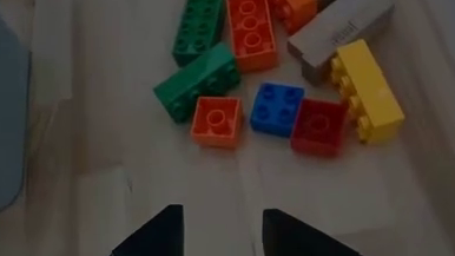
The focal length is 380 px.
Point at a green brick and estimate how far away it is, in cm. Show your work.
Pixel: (209, 77)
Opposite edges: (165, 107), (234, 59)
Apparent span = sqrt((234 - 165)^2 + (107 - 59)^2) = 84 px
Physical span ≈ 6.2 cm
Depth = focal length * physical span / apparent span = 380 * 6.2 / 84 = 28.0 cm
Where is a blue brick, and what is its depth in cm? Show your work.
Pixel: (277, 98)
Opposite edges: (270, 133), (282, 85)
Apparent span = sqrt((282 - 270)^2 + (133 - 85)^2) = 49 px
Physical span ≈ 3.6 cm
Depth = focal length * physical span / apparent span = 380 * 3.6 / 49 = 27.9 cm
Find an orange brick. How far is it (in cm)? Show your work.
Pixel: (251, 30)
Opposite edges: (232, 34), (271, 27)
Apparent span = sqrt((271 - 232)^2 + (34 - 27)^2) = 40 px
Physical span ≈ 3.2 cm
Depth = focal length * physical span / apparent span = 380 * 3.2 / 40 = 30.4 cm
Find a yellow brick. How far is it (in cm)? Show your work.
Pixel: (358, 80)
Opposite edges: (343, 46), (387, 138)
Apparent span = sqrt((387 - 343)^2 + (138 - 46)^2) = 102 px
Physical span ≈ 6.9 cm
Depth = focal length * physical span / apparent span = 380 * 6.9 / 102 = 25.7 cm
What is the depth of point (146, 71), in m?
0.34
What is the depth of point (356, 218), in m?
0.25
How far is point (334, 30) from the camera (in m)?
0.28
